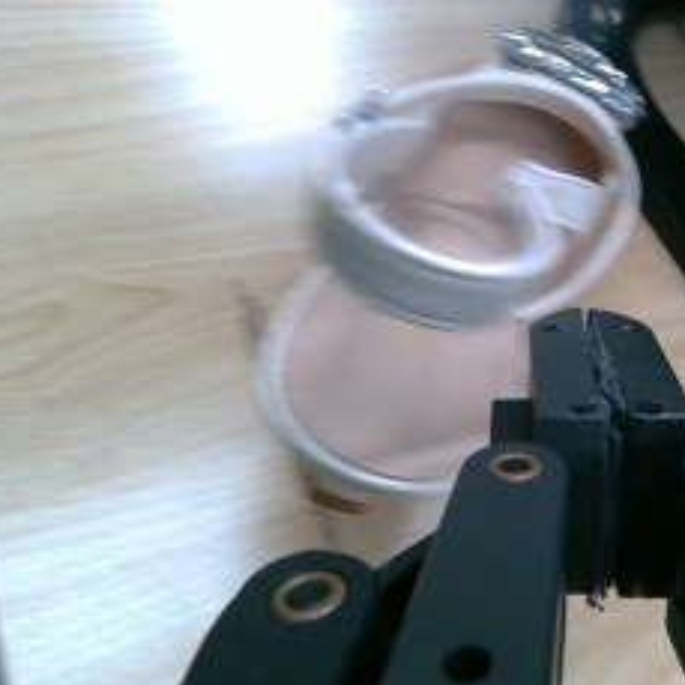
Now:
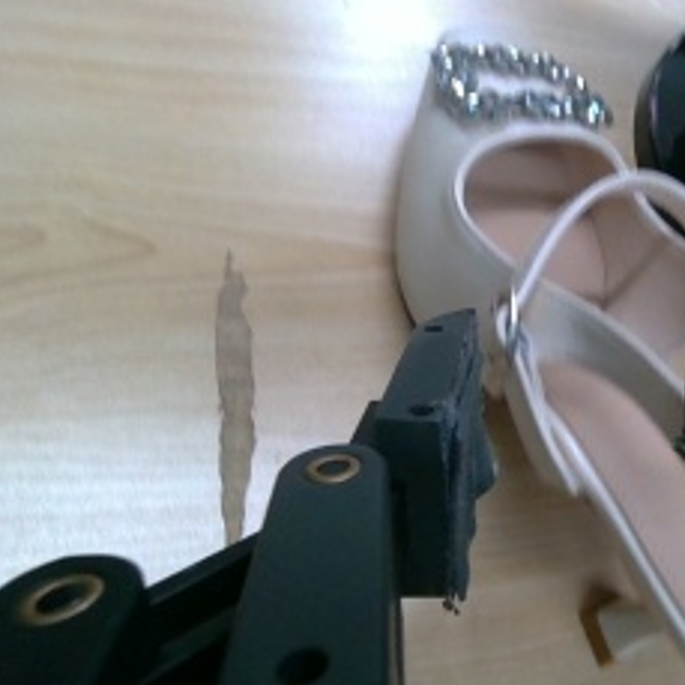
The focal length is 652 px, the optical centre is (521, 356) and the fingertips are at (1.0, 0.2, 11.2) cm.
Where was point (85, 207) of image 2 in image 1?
[93, 272]
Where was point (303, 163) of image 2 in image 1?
[275, 180]
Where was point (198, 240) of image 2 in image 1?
[206, 276]
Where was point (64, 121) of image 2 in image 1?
[44, 195]
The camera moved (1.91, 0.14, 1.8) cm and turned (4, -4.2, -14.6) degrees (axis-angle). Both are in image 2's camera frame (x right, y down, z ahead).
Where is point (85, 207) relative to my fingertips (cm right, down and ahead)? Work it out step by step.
In image 1: (93, 272)
Lens distortion: small
Corrected for the turn = (93, 272) rotated by (-4, 4.2, 14.6) degrees = (189, 227)
Shift in x = 189 − 85 = 104 px
Pixels from centre = 189 − 521 = -332 px
Depth = (focal length × move right − pixels from centre × move ahead) / shift = (652 × 1.91 − (-332) × 1.8) / 104 = (1245.32 − (-597.6)) / 104 = 1842.92 / 104 = 17.7 cm
Right of the camera = (x − centre x) × depth / focal length = (85 − 521) × 17.7 / 652 = -11.8 cm
Down from the camera = (y − centre y) × depth / focal length = (207 − 356) × 17.7 / 652 = -4.0 cm
From the fingertips = (right, down, depth) − fingertips = (-11.8, -4.0, 17.7) − (1.0, 0.2, 11.2) = (-12.8, -4.2, 6.5) cm
Would closing now pinch that exact spot? no
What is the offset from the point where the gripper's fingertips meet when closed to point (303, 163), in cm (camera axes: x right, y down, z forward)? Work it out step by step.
In image 1: (275, 180)
Lens distortion: small
Corrected for the turn = (275, 180) rotated by (-4, 4.2, 14.6) degrees = (376, 183)
Shift in x = 376 − 303 = 73 px
Pixels from centre = 376 − 521 = -145 px
Depth = (focal length × move right − pixels from centre × move ahead) / shift = (652 × 1.91 − (-145) × 1.8) / 73 = (1245.32 − (-261)) / 73 = 1506.32 / 73 = 20.6 cm
Right of the camera = (x − centre x) × depth / focal length = (303 − 521) × 20.6 / 652 = -6.9 cm
Down from the camera = (y − centre y) × depth / focal length = (163 − 356) × 20.6 / 652 = -6.1 cm
From the fingertips = (right, down, depth) − fingertips = (-6.9, -6.1, 20.6) − (1.0, 0.2, 11.2) = (-7.9, -6.3, 9.4) cm
Would closing now pinch that exact spot? no
